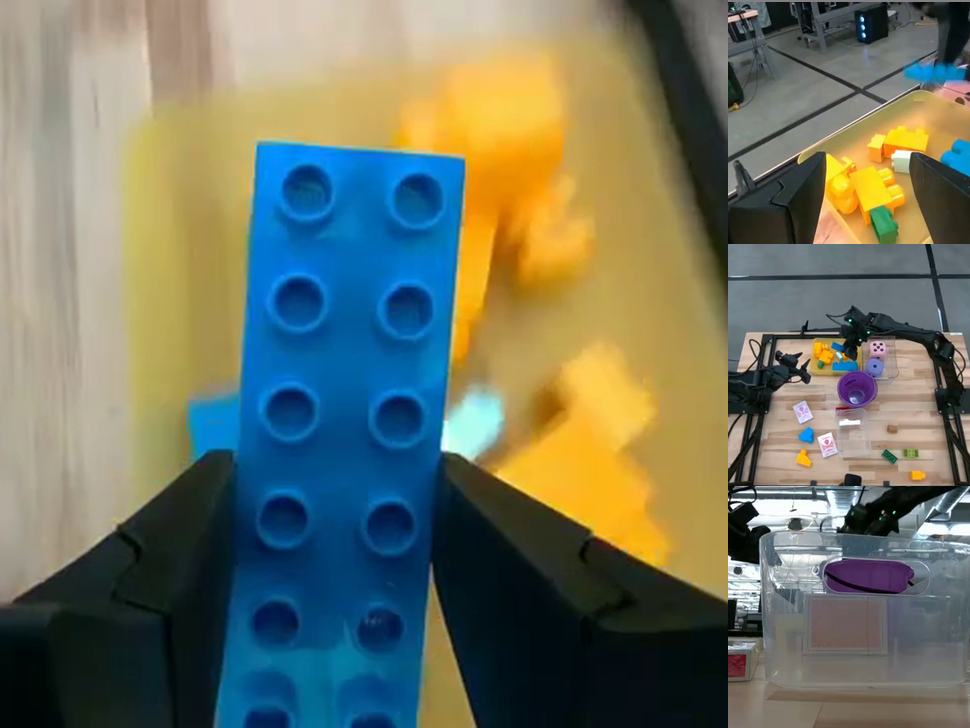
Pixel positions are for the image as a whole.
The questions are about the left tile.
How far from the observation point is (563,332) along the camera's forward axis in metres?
0.280

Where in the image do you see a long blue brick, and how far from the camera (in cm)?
[347, 413], 9.9 cm

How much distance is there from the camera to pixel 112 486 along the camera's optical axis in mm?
269

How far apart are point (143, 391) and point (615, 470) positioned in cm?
18.8

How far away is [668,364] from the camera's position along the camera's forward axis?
276mm

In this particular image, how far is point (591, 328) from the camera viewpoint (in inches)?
11.04

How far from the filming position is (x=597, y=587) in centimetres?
6.7

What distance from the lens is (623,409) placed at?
0.237 metres

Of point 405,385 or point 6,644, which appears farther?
point 405,385

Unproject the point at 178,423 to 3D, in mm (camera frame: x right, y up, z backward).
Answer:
(-80, -26, -276)

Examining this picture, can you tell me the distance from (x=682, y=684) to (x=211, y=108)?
32.6cm

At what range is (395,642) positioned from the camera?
10.2cm

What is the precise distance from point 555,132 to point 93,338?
20.7cm

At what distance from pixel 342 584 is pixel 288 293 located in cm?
4.5

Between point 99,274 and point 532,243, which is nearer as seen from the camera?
point 532,243

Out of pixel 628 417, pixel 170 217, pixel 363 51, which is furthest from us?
pixel 363 51

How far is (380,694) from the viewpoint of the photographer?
10.2 centimetres

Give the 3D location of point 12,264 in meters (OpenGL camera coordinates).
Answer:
(-0.171, 0.049, -0.301)
